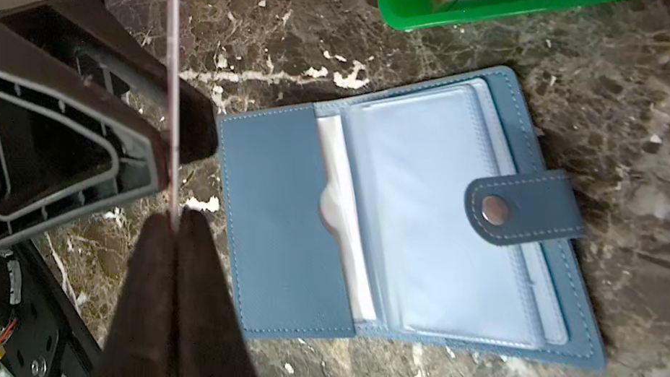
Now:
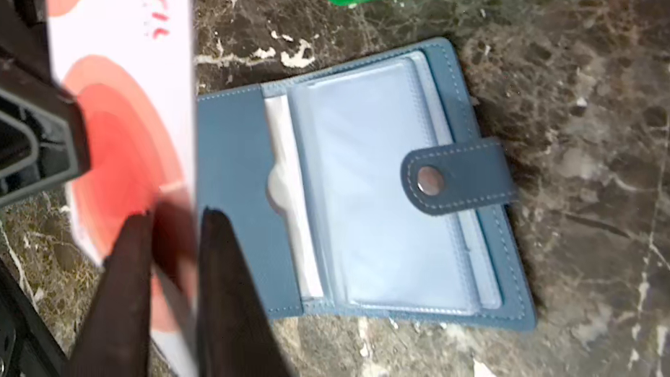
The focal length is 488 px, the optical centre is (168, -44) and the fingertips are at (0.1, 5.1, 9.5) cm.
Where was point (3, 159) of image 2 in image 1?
[80, 172]
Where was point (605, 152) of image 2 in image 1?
out of view
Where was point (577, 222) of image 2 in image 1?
[651, 262]
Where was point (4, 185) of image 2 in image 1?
[81, 197]
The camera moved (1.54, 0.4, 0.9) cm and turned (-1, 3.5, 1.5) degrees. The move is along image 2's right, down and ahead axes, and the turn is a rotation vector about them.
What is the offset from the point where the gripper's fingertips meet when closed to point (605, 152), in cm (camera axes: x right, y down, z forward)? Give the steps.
In image 1: out of view, so can't triangulate
Estimated depth: about 18.0 cm
Right of the camera: about 16.2 cm
Down from the camera: about 6.7 cm
Offset = (right, down, depth) - fingertips = (16.2, 6.7, 18.0) - (0.1, 5.1, 9.5) = (16.1, 1.6, 8.5) cm
Between the fingers? no
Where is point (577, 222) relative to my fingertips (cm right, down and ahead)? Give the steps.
In image 1: (651, 262)
Lens distortion: small
Without the rotation = (651, 262) rotated by (1, -3.5, -1.5) degrees = (598, 222)
Shift in x = 598 - 577 = 21 px
Pixels from centre = 598 - 168 = 430 px
Depth = (focal length * move right - pixels from centre * move ahead) / shift = (488 * 1.54 - 430 * 0.9) / 21 = (751.52 - 387) / 21 = 364.52 / 21 = 17.4 cm
Right of the camera: about 14.7 cm
Down from the camera: about 8.9 cm
Offset = (right, down, depth) - fingertips = (14.7, 8.9, 17.4) - (0.1, 5.1, 9.5) = (14.6, 3.8, 7.9) cm
Between the fingers? no
